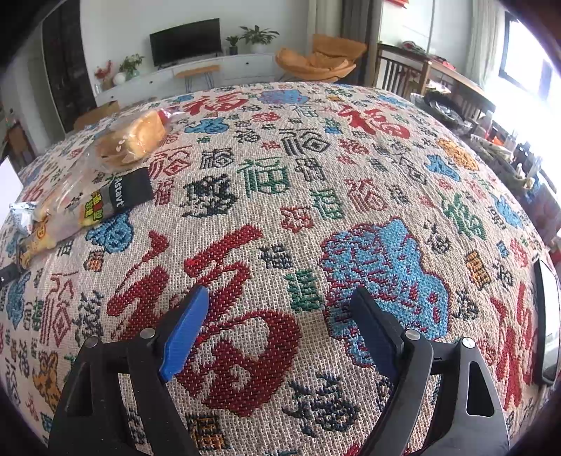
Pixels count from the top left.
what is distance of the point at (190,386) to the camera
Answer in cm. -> Roughly 8.8 centimetres.
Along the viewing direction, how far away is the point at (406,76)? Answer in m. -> Somewhere near 1.285 metres.
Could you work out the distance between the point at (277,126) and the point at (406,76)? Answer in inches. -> About 77.4 inches apart.
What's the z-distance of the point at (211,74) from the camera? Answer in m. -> Approximately 1.955 metres.
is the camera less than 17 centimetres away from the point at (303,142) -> No.
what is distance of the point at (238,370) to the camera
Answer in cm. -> About 9.6 centimetres.
